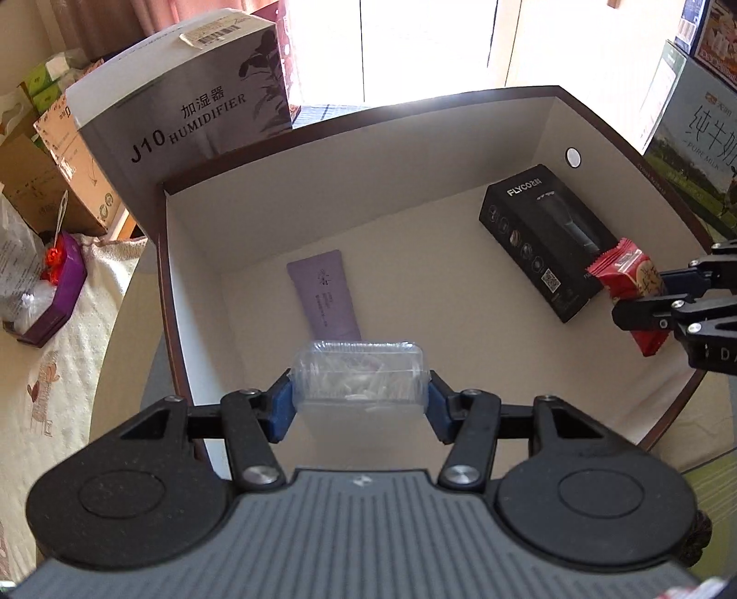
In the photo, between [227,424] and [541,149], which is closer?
[227,424]

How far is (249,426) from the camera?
0.079m

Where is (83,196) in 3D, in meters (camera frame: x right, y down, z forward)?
(-0.733, -0.253, 0.657)

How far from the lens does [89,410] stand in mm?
482

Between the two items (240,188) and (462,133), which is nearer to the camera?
(240,188)

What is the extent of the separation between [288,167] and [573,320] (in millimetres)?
255

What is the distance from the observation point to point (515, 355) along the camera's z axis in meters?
0.241

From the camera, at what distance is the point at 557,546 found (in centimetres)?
3.7

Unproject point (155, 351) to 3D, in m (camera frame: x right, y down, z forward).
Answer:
(-0.175, 0.050, 0.251)

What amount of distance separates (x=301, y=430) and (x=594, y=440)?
19.3 centimetres

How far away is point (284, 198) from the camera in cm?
23.5

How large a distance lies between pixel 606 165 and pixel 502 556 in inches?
12.36

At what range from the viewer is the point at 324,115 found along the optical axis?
401mm

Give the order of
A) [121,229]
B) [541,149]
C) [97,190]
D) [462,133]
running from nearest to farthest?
[462,133], [541,149], [97,190], [121,229]

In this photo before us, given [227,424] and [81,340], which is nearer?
[227,424]

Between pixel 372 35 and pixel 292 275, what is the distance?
1.344 m

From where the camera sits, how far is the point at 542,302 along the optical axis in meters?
0.262

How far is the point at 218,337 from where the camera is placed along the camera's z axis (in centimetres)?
20.8

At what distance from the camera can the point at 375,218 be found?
302 millimetres

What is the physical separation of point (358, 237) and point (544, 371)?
7.51 inches

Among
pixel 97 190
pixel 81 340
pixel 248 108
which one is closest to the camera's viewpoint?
pixel 248 108

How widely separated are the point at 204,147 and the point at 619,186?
32.8 cm

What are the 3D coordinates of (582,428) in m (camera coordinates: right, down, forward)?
(0.059, 0.036, 0.073)
